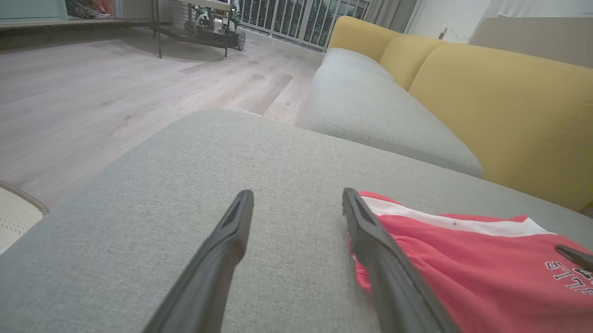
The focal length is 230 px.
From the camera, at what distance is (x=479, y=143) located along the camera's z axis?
2.539 feet

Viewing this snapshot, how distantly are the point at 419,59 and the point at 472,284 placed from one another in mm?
1746

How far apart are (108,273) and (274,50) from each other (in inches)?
147.68

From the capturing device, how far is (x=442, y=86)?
1137mm

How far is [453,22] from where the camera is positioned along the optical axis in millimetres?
1848

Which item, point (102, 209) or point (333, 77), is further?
point (333, 77)

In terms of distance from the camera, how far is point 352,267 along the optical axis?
0.217 metres

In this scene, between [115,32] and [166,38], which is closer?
[115,32]

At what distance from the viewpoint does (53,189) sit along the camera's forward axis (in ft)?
2.015

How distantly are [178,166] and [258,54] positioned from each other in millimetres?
2958

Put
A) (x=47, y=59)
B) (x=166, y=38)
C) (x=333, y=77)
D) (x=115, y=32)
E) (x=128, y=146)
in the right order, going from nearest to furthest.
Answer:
(x=128, y=146) < (x=333, y=77) < (x=47, y=59) < (x=115, y=32) < (x=166, y=38)

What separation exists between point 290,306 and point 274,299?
0.014 m

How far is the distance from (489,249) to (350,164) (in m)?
0.207

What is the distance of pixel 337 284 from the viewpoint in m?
0.201

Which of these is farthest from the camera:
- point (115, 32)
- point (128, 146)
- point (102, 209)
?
point (115, 32)

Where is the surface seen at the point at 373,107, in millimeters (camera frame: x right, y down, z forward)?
(250, -227, 739)

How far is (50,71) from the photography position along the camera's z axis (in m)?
1.149

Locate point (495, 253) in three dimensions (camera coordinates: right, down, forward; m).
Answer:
(0.194, 0.076, 0.215)

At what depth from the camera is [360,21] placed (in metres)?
2.501

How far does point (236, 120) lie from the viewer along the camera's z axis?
424 millimetres

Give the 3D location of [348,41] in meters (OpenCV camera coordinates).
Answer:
(0.592, -1.552, 2.564)

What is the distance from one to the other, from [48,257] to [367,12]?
401.0 centimetres

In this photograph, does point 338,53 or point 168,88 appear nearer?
point 168,88
